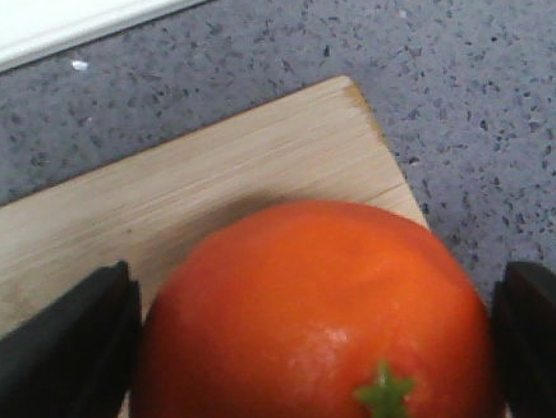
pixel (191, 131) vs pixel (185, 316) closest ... pixel (185, 316)
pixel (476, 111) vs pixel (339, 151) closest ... pixel (339, 151)
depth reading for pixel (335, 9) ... 188 millimetres
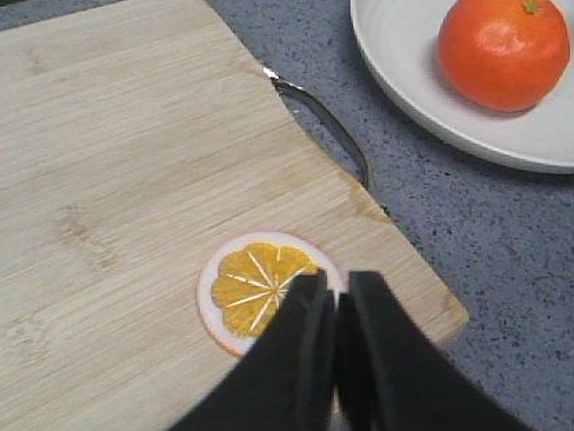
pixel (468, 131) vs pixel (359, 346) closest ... pixel (359, 346)
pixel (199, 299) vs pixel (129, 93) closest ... pixel (199, 299)
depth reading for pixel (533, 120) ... 377 millimetres
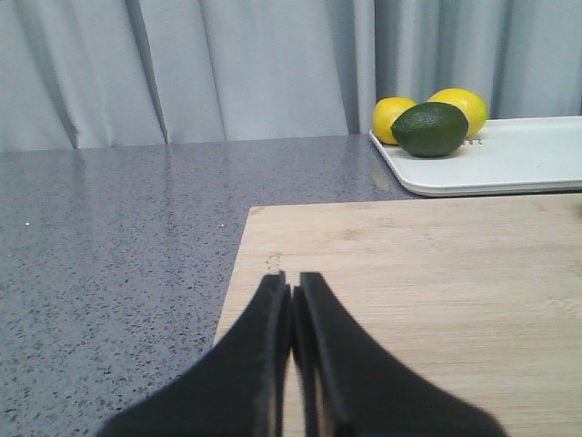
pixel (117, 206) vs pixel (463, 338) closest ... pixel (463, 338)
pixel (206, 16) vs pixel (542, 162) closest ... pixel (542, 162)
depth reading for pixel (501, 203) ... 368 millimetres
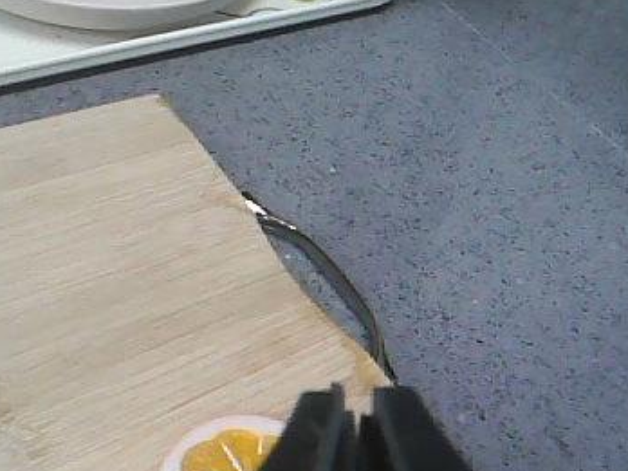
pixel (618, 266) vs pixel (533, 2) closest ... pixel (618, 266)
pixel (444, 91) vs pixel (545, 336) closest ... pixel (545, 336)
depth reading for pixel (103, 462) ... 275 millimetres
